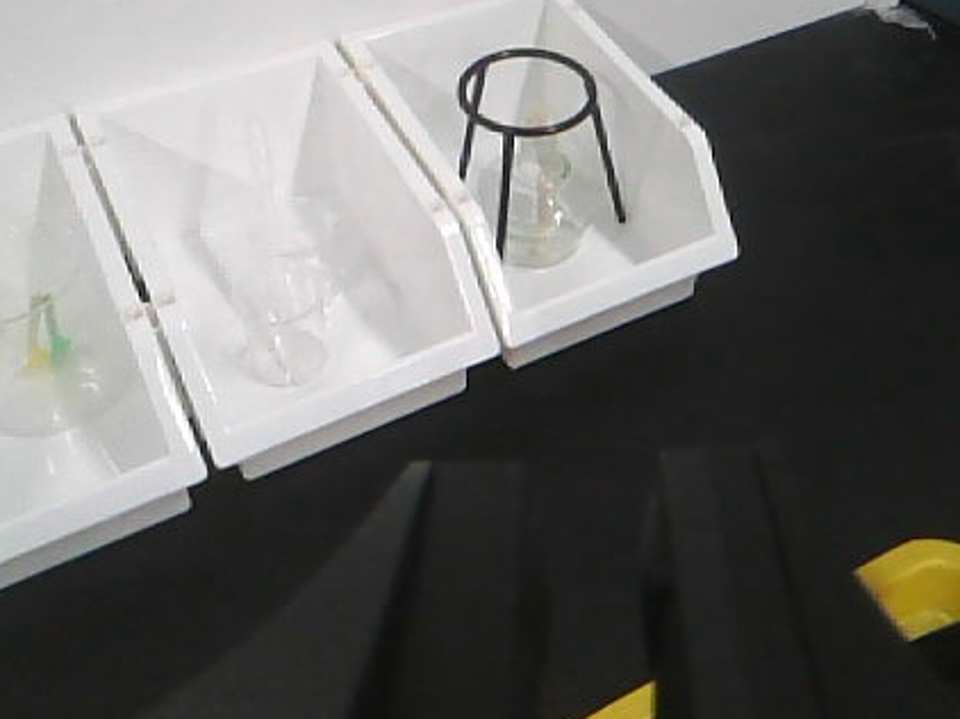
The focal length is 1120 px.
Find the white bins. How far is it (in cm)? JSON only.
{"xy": [317, 240], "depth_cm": 71.9}
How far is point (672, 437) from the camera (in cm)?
63.2
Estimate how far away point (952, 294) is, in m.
0.719
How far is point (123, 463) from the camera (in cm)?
58.5
